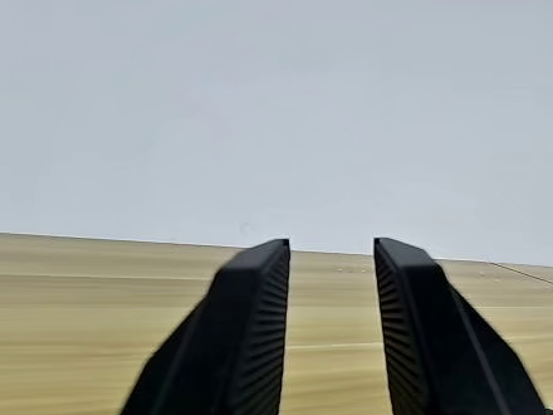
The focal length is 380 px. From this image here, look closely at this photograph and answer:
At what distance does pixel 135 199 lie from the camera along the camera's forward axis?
0.608 metres

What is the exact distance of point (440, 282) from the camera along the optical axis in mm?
65

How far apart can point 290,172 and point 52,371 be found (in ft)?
1.506

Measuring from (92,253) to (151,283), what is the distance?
0.440ft

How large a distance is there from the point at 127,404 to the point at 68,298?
433 mm

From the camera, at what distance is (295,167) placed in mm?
671

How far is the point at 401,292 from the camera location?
65 mm

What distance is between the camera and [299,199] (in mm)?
683

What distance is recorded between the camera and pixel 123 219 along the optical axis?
1.998ft

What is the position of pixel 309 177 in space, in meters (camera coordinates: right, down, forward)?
(0.060, -0.053, 0.681)

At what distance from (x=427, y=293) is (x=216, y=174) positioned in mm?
589

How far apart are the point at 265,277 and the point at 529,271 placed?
0.884 m

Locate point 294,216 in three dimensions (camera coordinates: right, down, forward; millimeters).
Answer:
(34, 17, 686)

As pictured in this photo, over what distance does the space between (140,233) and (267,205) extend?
21.2 centimetres

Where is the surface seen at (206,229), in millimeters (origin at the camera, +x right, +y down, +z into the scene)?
(-117, 38, 648)

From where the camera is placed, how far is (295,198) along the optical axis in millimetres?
681

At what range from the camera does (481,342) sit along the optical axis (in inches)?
2.27

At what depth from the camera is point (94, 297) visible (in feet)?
1.460
